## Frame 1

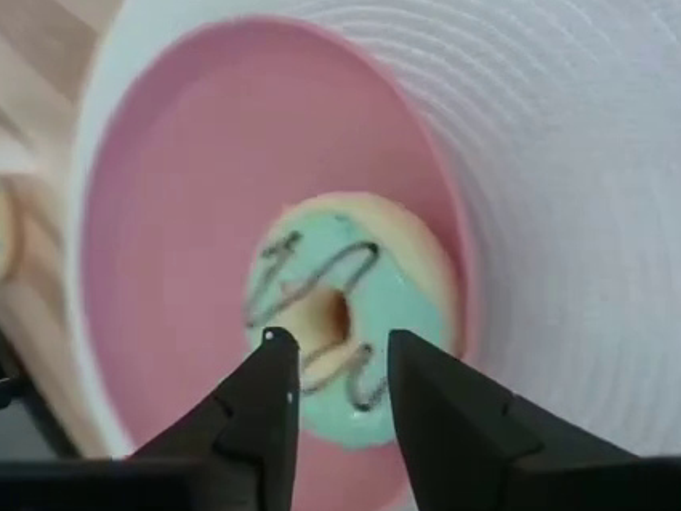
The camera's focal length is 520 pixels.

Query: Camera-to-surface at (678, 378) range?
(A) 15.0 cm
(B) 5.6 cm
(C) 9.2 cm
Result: A
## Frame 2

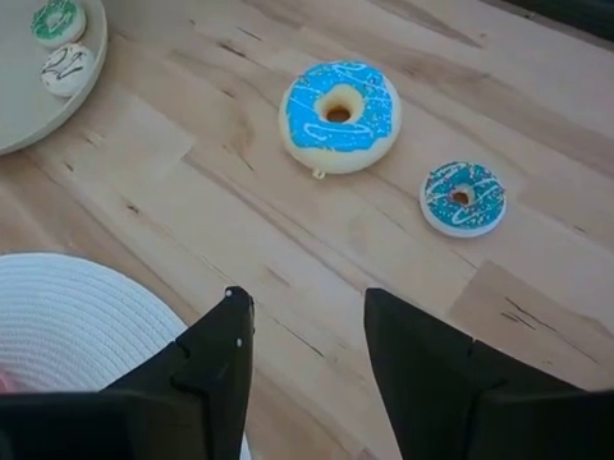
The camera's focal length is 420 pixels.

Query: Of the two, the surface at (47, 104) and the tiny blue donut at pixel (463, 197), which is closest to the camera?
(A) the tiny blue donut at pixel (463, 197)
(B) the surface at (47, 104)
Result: A
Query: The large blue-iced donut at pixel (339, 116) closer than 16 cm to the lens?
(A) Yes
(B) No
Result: B
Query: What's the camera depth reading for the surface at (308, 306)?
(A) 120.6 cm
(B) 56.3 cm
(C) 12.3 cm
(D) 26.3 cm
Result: D
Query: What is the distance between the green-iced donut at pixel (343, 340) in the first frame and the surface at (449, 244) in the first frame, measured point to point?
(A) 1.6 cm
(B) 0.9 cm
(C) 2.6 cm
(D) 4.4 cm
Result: D
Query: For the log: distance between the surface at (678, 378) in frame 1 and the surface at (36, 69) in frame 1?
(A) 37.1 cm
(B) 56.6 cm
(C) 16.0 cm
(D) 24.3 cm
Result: A
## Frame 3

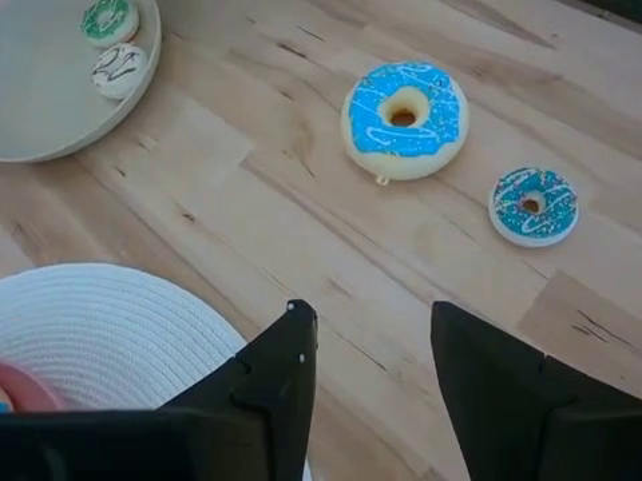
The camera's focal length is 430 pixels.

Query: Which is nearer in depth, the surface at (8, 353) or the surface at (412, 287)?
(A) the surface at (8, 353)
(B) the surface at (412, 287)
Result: B
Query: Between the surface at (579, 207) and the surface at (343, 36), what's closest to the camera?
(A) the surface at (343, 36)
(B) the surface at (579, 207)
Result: B
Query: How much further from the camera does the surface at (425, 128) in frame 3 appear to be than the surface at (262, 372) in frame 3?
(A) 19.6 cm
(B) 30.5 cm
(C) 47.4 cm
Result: A
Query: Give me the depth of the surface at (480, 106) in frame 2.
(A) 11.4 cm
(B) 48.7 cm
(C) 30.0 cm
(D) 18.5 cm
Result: C
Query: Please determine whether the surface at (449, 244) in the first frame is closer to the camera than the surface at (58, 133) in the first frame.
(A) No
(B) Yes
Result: B
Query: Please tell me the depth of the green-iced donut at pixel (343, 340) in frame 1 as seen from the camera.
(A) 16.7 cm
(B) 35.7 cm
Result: A
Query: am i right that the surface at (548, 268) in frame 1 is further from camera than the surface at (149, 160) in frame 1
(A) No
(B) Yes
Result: A
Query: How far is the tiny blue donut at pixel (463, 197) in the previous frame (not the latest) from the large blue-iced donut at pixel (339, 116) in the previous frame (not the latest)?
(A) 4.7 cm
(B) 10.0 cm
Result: B
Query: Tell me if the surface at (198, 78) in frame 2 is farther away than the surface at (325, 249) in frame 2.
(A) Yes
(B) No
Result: A
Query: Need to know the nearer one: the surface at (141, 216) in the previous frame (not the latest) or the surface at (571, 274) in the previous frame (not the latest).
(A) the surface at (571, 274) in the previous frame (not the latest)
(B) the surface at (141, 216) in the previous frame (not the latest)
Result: A
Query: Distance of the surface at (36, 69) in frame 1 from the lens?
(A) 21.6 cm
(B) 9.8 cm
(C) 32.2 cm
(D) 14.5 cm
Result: C
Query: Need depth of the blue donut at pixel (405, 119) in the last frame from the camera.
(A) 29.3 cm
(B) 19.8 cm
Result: A
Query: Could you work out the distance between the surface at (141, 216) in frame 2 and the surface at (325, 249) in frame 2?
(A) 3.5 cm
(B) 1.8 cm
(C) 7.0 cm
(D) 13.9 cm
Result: D
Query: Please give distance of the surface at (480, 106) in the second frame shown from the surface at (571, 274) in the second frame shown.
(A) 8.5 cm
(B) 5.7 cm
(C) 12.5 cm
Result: C
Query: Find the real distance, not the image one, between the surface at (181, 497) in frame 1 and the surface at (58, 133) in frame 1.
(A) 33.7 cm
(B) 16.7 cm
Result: A
